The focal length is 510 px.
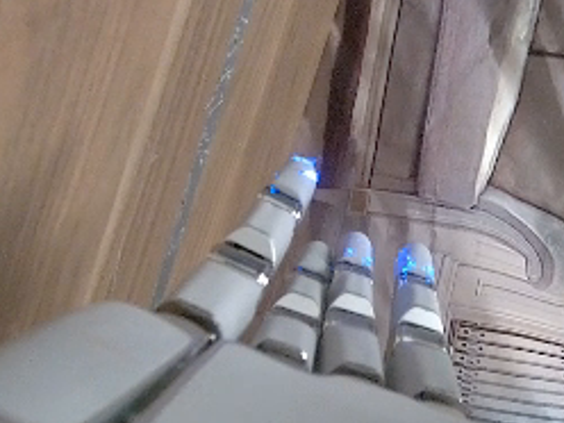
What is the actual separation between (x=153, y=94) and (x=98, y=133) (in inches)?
1.68

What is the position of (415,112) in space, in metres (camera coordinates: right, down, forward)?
(0.147, -0.099, 0.545)

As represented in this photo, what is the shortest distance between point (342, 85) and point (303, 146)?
7.8cm

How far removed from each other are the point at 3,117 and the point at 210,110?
16.9 centimetres

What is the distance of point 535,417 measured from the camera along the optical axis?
19.16 inches

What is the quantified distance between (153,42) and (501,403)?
44.9 centimetres

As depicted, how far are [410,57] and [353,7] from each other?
9.4 centimetres

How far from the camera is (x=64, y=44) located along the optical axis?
0.215 m

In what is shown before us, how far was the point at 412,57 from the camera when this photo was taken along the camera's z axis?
557 millimetres

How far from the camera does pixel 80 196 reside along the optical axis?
252mm

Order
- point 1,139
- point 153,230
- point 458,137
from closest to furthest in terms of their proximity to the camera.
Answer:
point 1,139, point 153,230, point 458,137

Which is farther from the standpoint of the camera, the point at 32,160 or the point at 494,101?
the point at 494,101

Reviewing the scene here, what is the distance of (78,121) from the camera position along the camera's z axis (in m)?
0.235

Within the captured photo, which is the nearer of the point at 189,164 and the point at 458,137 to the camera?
the point at 189,164

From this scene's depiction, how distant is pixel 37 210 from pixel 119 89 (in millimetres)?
61

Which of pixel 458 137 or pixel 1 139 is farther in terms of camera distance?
pixel 458 137

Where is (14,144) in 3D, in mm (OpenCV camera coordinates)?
(-88, -20, 207)

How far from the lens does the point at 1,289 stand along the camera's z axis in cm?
22.2

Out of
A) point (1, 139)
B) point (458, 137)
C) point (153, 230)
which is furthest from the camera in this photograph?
point (458, 137)

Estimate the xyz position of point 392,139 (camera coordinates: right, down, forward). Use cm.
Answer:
(12.3, -7.2, 54.9)

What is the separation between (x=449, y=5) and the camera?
0.568 meters

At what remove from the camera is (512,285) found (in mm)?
521

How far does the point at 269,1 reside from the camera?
39.6 centimetres
